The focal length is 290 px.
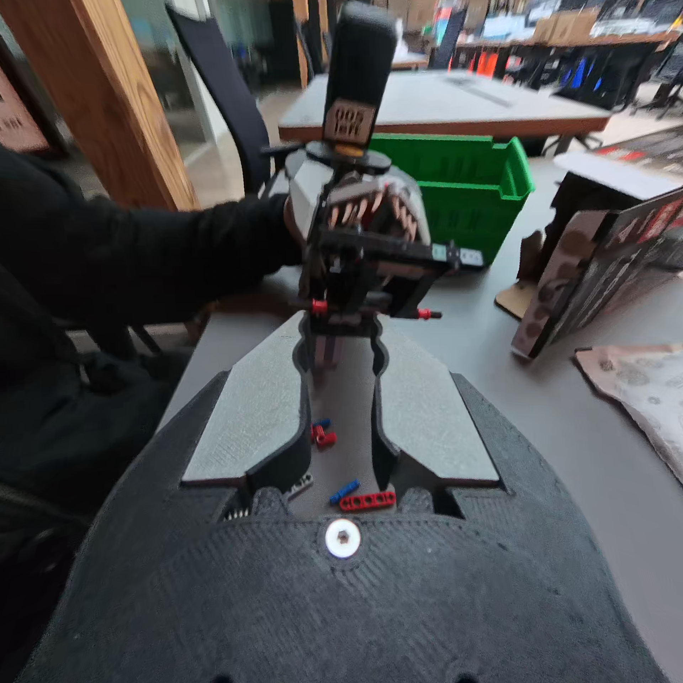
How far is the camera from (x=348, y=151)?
0.836 ft

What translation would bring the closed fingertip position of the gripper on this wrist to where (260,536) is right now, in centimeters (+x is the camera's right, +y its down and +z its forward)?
(-1.4, 4.8, -10.3)

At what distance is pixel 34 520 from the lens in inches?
8.06

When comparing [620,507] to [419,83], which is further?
[419,83]

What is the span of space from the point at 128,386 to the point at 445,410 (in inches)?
13.08

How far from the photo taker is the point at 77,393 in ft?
0.91

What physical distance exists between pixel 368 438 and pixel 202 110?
16.331 ft

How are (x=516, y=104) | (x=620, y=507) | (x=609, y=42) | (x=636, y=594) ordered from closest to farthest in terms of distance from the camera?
(x=636, y=594)
(x=620, y=507)
(x=516, y=104)
(x=609, y=42)

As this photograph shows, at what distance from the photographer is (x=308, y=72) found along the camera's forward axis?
3965mm

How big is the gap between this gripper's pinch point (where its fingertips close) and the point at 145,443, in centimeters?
23.8

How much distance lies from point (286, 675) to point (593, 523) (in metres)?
0.24

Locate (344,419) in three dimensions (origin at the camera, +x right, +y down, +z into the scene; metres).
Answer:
(0.003, 0.067, 0.246)

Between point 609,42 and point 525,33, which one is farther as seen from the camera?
point 525,33

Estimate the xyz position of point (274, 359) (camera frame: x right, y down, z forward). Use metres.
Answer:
(-0.023, 0.006, 0.100)

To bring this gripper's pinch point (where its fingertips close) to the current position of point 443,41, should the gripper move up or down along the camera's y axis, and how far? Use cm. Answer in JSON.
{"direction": "up", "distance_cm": 265.2}

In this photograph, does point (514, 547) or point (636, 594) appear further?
point (636, 594)

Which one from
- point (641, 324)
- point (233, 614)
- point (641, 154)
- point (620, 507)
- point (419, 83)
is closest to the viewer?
point (233, 614)

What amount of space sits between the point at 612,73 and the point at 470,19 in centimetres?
416.5

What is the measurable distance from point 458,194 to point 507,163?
0.19m

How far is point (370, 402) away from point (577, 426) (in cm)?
16.8

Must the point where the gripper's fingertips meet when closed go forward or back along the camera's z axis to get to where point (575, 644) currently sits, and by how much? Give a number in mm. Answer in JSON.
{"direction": "back", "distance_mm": 114}

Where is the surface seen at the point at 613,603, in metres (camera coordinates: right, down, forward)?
(0.044, 0.042, 0.046)

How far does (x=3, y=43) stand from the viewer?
45.3 centimetres

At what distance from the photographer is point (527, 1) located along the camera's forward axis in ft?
13.72

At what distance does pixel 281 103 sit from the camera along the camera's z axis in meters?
4.96

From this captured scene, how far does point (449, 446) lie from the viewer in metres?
0.07

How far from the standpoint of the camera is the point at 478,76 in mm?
1276
